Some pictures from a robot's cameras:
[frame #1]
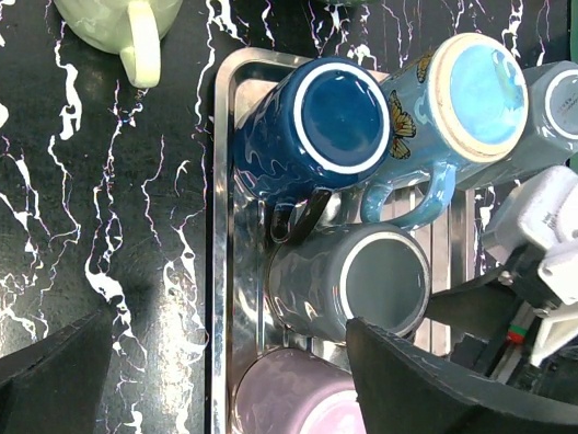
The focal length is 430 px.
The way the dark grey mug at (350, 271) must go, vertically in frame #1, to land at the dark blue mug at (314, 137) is up.
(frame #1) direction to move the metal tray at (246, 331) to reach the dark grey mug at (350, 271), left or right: right
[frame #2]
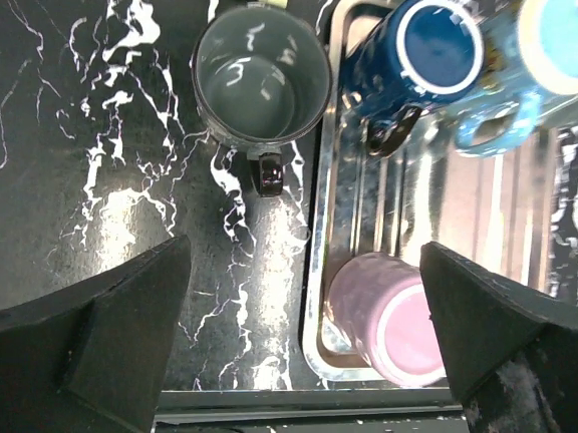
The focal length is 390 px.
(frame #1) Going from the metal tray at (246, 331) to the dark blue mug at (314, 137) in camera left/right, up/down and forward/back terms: 4.0 centimetres right, 13.0 centimetres up and 7.4 centimetres back.
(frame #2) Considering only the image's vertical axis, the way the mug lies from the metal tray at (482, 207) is up.
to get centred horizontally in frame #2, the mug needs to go left.
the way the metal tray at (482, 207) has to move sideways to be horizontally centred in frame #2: left.
